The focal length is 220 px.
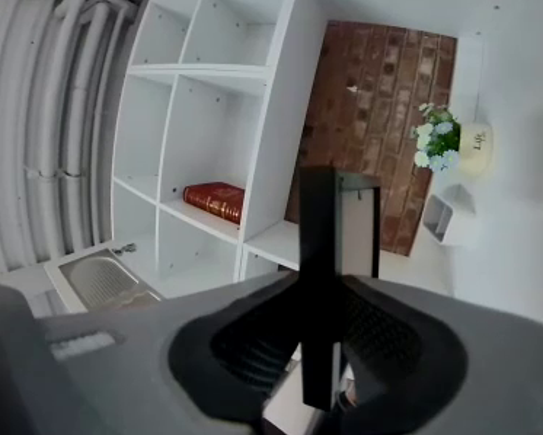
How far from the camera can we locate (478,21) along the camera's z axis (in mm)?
264

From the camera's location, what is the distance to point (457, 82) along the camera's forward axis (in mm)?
404

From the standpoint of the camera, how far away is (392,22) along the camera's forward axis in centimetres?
43.3

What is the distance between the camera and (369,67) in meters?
0.571

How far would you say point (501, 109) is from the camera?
277mm

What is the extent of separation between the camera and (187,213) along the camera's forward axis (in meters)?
0.674

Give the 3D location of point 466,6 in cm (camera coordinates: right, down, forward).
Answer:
(45.7, -49.6, 24.1)

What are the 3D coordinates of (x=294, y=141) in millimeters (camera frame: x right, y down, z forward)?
(68, -234, 654)

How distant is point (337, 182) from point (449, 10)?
2.205ft

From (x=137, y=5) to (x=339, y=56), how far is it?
5.203ft

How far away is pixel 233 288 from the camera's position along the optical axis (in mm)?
98

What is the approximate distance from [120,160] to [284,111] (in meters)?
0.706

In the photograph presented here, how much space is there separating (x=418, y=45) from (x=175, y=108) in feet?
2.678

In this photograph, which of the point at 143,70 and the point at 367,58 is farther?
the point at 143,70

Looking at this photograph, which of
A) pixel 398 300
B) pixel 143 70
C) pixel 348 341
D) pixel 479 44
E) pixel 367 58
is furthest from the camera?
pixel 143 70

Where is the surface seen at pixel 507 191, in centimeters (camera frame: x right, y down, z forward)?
(42.3, -2.4, 26.2)

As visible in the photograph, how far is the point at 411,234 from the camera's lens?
0.662m

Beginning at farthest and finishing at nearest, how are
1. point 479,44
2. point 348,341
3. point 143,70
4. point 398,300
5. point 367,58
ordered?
point 143,70
point 367,58
point 479,44
point 348,341
point 398,300

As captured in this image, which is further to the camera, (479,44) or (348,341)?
(479,44)

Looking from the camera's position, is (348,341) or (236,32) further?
(236,32)

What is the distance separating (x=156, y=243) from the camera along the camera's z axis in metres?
0.752

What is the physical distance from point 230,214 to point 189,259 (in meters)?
0.377

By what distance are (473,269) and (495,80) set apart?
456 millimetres
